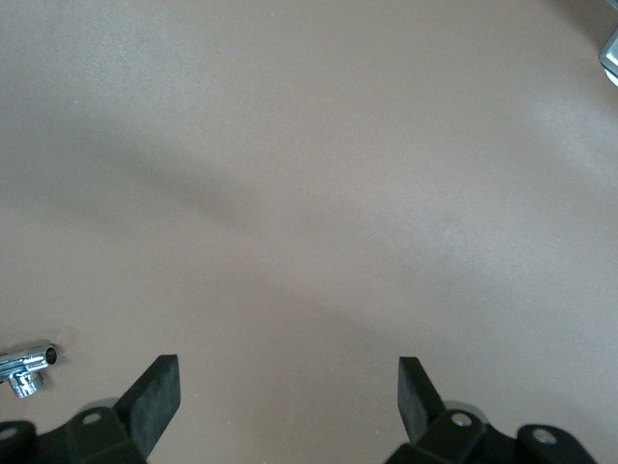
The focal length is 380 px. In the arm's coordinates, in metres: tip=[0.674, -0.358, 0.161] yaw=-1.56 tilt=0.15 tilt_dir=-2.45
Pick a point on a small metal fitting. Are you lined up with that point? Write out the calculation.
Small metal fitting: at (20, 367)
Where the gripper would land: (282, 270)
Gap right in the picture ~ -0.218 m
Gap up in the picture ~ -0.069 m
Picture right, in the arm's axes = (cos(yaw), sin(yaw)) = (cos(-1.56), sin(-1.56)) = (0.011, -1.000)
Picture up, in the arm's axes = (-sin(yaw), cos(yaw)) = (1.000, 0.011)
Move = gap right * picture right + gap up * picture up = -0.218 * (0.011, -1.000) + (-0.069) * (1.000, 0.011) = (-0.071, 0.217) m
Target = tip + move = (0.674, -0.358) + (-0.071, 0.217) = (0.603, -0.141) m
Distance to move = sqrt((-0.071)**2 + 0.217**2) = 0.228 m
Lined up (within 0.02 m)? 0.228 >= 0.02, so no
